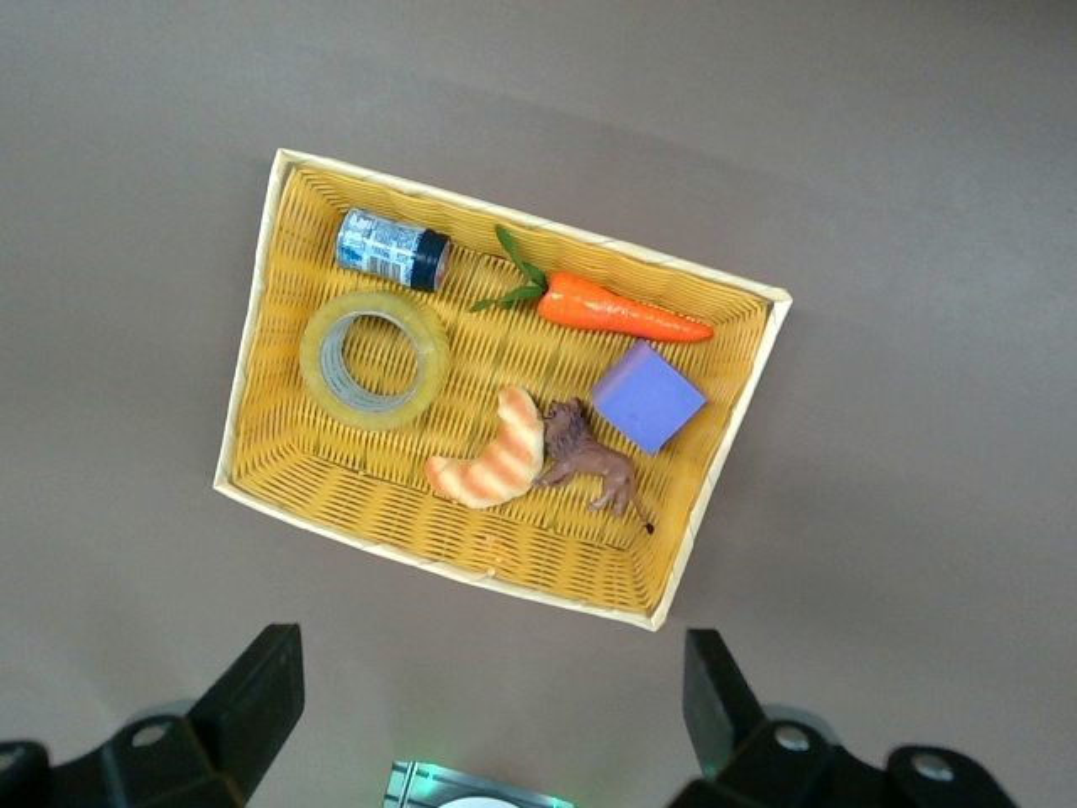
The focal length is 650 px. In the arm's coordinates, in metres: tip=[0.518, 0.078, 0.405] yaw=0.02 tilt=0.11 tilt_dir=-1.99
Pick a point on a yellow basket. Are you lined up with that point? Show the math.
Yellow basket: at (246, 421)
Where the gripper would land: (547, 374)
Error right in the image ≈ -0.237 m
Error up in the image ≈ -0.026 m
Image right, in the arm's axes = (cos(yaw), sin(yaw)) = (cos(0.02), sin(0.02)) = (1.000, 0.020)
Image up, in the arm's axes = (-sin(yaw), cos(yaw)) = (-0.020, 1.000)
Move = error right · image right + error up · image up = -0.237 · (1.000, 0.020) + (-0.026) · (-0.020, 1.000) = (-0.236, -0.031) m
New position = tip + move = (0.518, 0.078) + (-0.236, -0.031) = (0.282, 0.047) m
Distance to move = √((-0.236)² + (-0.031)²) = 0.238 m
Lined up (within 0.02 m)? 0.238 ≥ 0.02, so no
